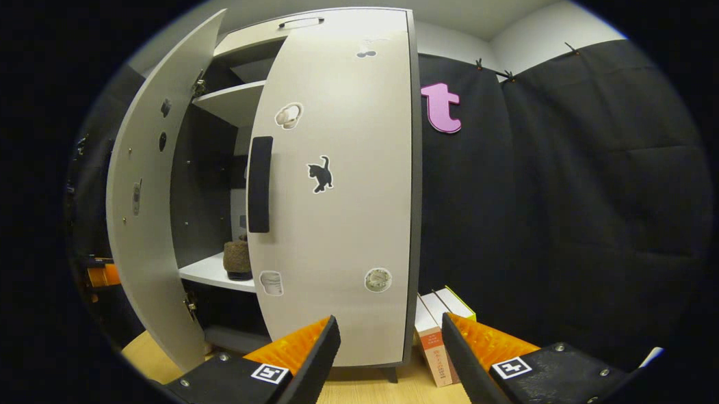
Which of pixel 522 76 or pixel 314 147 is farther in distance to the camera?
pixel 522 76

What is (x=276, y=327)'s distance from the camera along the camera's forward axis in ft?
1.037

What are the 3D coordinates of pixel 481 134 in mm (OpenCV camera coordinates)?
(528, -354, 815)

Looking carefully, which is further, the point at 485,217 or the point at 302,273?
the point at 485,217

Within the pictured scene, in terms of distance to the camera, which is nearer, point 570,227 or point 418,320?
point 418,320

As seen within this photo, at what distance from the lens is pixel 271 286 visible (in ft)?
1.026

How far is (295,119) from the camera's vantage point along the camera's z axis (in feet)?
1.029

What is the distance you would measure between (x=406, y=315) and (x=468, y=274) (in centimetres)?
60.0

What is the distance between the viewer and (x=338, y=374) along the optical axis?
1.364 ft

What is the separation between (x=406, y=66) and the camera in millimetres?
328

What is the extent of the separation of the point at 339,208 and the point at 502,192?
2.664 ft

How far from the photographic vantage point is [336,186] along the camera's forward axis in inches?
12.40

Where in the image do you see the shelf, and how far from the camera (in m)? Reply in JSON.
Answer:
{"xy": [210, 275], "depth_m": 0.382}

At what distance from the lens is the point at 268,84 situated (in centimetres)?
31.6

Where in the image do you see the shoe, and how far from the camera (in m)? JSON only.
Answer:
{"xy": [237, 259], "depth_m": 0.391}

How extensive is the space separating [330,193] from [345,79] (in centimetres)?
22.6

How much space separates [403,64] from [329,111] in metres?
0.181

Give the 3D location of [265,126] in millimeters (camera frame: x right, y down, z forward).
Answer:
(-156, -140, 311)

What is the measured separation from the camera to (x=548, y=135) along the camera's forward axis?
648 mm
